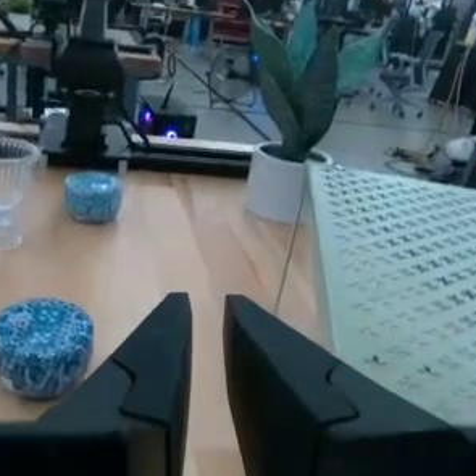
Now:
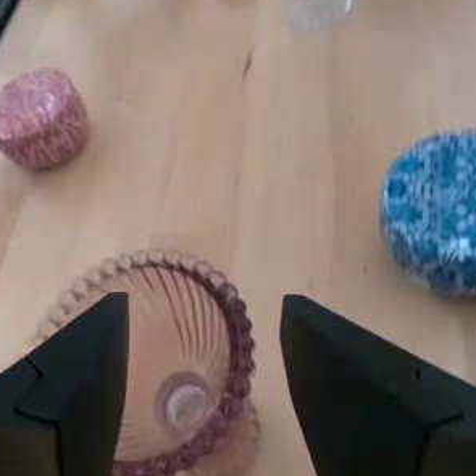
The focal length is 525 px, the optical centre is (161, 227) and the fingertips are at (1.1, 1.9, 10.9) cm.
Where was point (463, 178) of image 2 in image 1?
[43, 319]
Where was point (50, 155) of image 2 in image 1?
out of view
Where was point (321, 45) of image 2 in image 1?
out of view
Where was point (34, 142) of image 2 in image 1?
out of view
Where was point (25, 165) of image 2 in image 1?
out of view
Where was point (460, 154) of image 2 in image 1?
[45, 308]
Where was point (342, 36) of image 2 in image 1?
[9, 256]
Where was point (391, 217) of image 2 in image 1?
out of view
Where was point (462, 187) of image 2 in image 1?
[41, 323]
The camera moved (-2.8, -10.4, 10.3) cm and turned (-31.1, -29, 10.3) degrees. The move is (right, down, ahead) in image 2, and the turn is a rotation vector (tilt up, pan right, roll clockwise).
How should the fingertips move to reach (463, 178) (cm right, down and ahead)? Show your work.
Match in image 1: (43, 319)
Lens distortion: small
With the camera's turn undone = (43, 319) rotated by (31.1, 29, -10.3) degrees = (313, 13)
Disparity in y = 13 - 178 = -165 px
Pixels from centre = 13 - 227 = -214 px
Depth = (focal length * move down - pixels from centre * move ahead) / disparity = (525 * (-10.4) - (-214) * 10.3) / (-165) = (-5460 - (-2204.2)) / (-165) = -3255.8 / (-165) = 19.7 cm
Right of the camera = (x - centre x) * depth / focal length = (463 - 161) * 19.7 / 525 = 11.3 cm
Down from the camera = (y - centre y) * depth / focal length = (178 - 227) * 19.7 / 525 = -1.8 cm
From the fingertips = (right, down, depth) - fingertips = (11.3, -1.8, 19.7) - (1.1, 1.9, 10.9) = (10.2, -3.7, 8.8) cm
Would closing now pinch that exact spot? no
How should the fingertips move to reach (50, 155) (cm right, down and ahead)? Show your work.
Match in image 1: out of view, so can't triangulate
Estimated depth ~ 32.5 cm
Right of the camera = (x - centre x) * depth / focal length = (50 - 161) * 32.5 / 525 = -6.9 cm
Down from the camera = (y - centre y) * depth / focal length = (155 - 227) * 32.5 / 525 = -4.5 cm
From the fingertips = (right, down, depth) - fingertips = (-6.9, -4.5, 32.5) - (1.1, 1.9, 10.9) = (-8.0, -6.4, 21.6) cm
Would closing now pinch that exact spot? no
